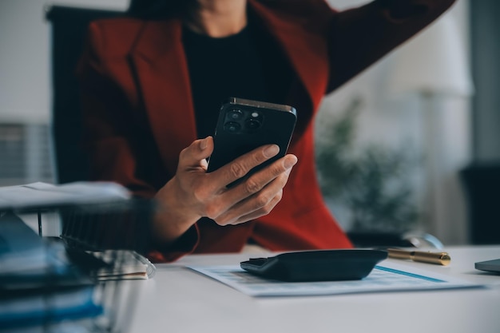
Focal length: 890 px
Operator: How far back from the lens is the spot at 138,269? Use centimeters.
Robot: It's roughly 88.8 cm from the lens.
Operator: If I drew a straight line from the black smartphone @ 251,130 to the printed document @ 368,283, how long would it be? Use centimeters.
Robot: Roughly 20.2 cm.
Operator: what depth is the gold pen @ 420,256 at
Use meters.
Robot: 1.012 m from the camera.
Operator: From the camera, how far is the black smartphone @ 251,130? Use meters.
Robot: 0.915 m or so.
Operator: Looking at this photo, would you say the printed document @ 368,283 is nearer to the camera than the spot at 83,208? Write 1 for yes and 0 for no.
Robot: 0
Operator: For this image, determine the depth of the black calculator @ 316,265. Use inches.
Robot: I'd estimate 32.6 in.
